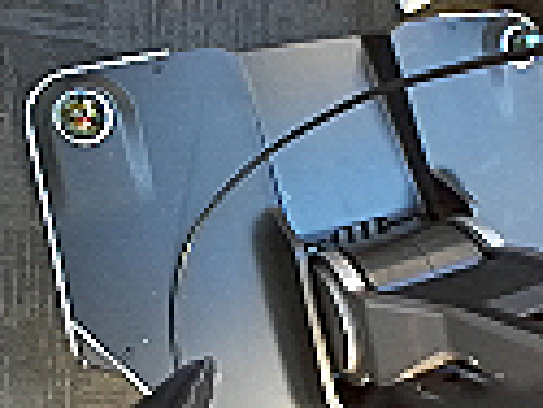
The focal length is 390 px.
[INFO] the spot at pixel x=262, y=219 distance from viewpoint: 41.2 centimetres
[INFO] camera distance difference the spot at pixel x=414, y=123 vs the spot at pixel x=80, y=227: 8.8 centimetres
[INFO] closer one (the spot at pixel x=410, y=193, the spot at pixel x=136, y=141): the spot at pixel x=136, y=141
